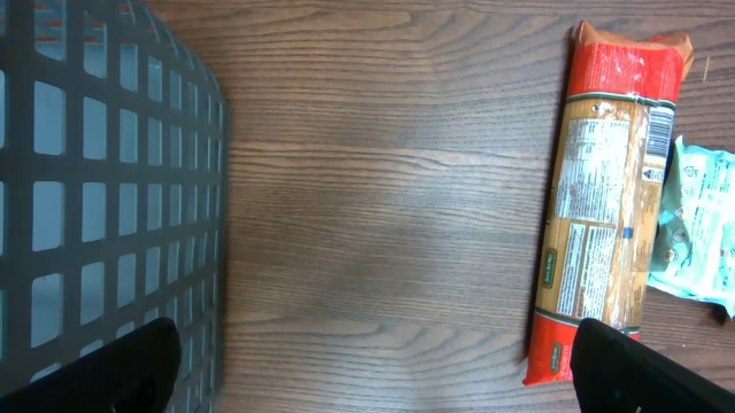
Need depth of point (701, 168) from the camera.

It's roughly 29.6 centimeters from the lens.

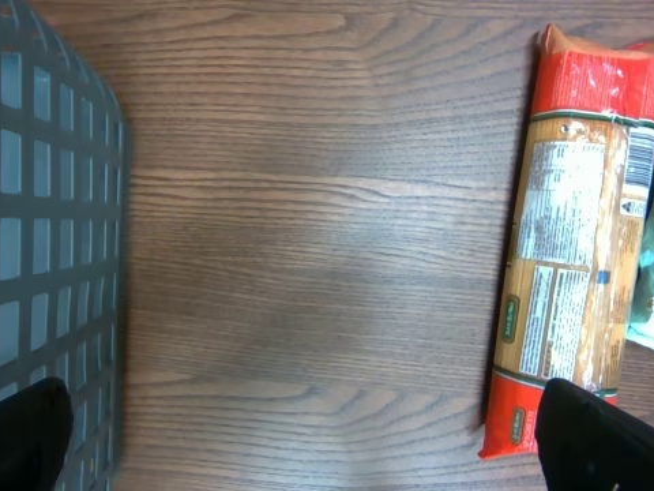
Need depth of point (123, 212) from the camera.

It's roughly 33.6 centimeters from the lens.

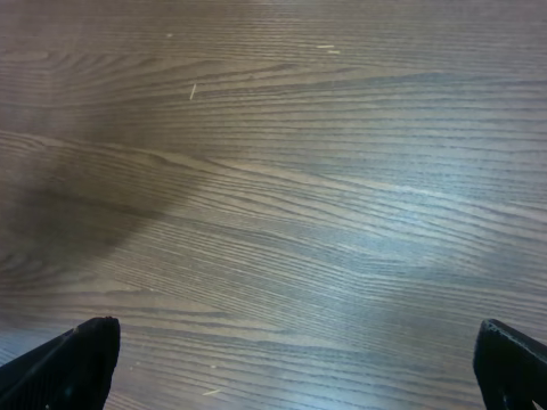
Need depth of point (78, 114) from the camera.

It's roughly 51.1 centimeters from the lens.

